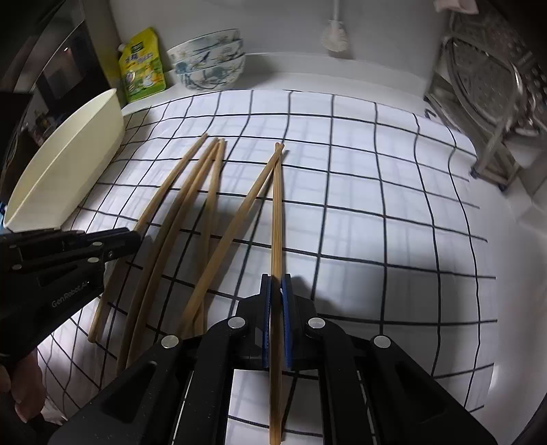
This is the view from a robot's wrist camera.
Seen from the camera, the surface at (111, 192) lies at a depth of 18.8 cm.
Along the camera's viewing axis, the surface at (355, 250) is 13.7 cm out.
The camera sees the surface at (112, 210) at a depth of 17.5 cm.
The straight-line distance between the surface at (424, 358) and the surface at (245, 192) is 18.4 cm.
From the camera's viewpoint, the closer of the surface at (245, 192) and the surface at (424, 358) is the surface at (424, 358).
